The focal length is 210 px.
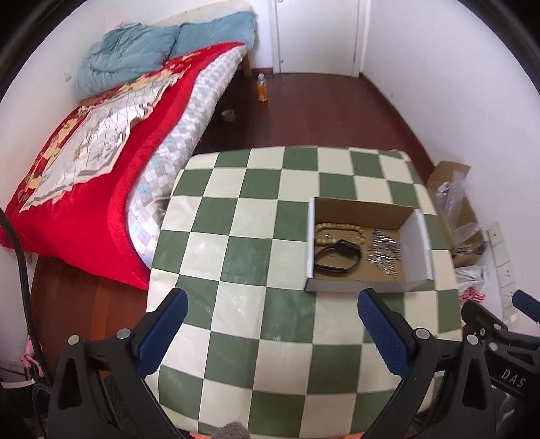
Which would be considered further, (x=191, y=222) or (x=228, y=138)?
(x=228, y=138)

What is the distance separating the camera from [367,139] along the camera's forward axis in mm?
1140

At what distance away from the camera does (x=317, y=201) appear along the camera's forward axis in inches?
11.86

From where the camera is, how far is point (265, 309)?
0.293 metres

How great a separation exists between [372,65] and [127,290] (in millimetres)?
2588

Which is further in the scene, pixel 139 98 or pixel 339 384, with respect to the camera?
pixel 139 98

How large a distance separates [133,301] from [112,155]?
0.640 m

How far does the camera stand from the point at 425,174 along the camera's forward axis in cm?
98.7

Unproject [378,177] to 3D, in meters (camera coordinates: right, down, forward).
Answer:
(0.233, -0.112, 0.401)

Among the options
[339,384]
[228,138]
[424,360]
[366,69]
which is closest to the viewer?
[424,360]

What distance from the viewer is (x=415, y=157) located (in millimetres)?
1060

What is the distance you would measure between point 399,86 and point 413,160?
0.663 metres

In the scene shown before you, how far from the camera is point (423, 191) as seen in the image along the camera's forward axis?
14.86 inches

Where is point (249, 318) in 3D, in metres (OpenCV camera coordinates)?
(-0.033, 0.133, 0.287)

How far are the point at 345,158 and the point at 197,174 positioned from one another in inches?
13.26

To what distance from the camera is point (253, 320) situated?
11.26 inches

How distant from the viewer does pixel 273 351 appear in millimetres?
262
